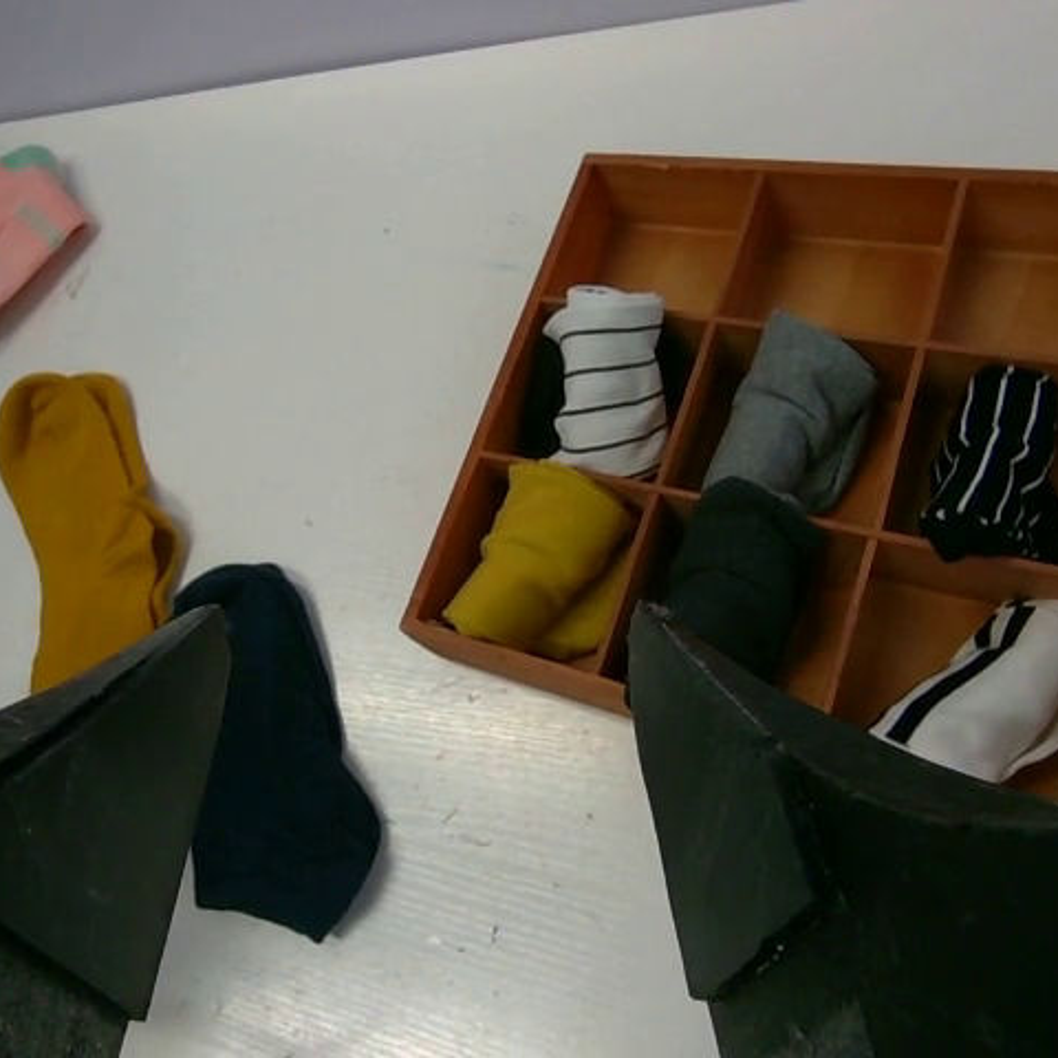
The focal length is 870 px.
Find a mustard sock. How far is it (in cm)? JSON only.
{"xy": [560, 523], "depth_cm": 36.8}
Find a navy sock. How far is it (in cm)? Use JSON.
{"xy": [287, 843], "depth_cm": 39.5}
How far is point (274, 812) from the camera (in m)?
0.403
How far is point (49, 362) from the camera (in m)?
0.598
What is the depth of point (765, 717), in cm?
9.4
